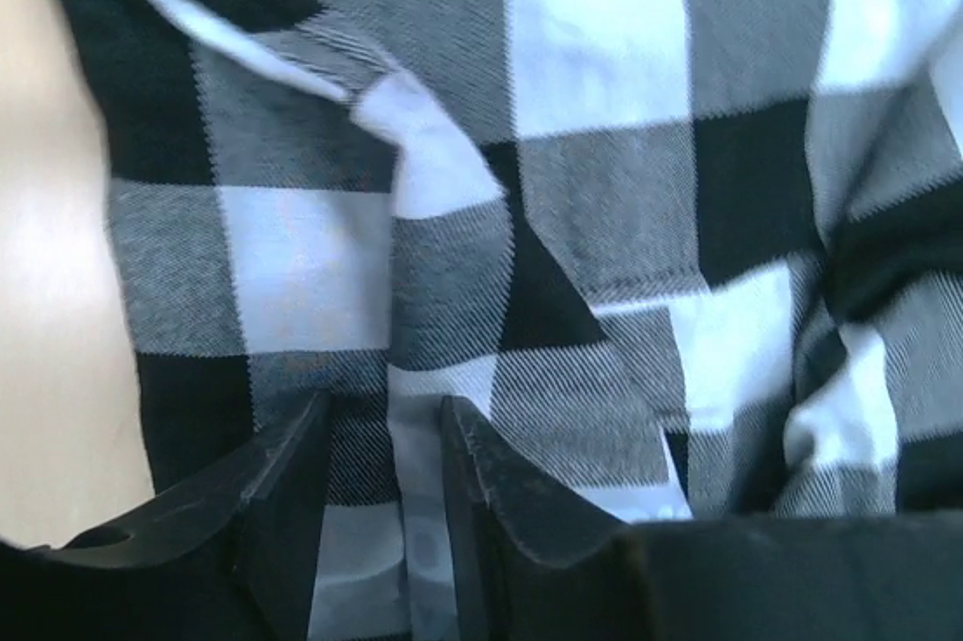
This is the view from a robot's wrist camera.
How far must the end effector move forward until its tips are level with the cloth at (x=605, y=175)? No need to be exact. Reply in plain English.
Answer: Looking down the gripper's axis, the fingertips are behind the cloth by 40 mm.
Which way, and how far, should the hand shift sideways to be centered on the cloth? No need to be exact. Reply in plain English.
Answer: The arm's lateral step to align the jaws with the cloth is 49 mm right.
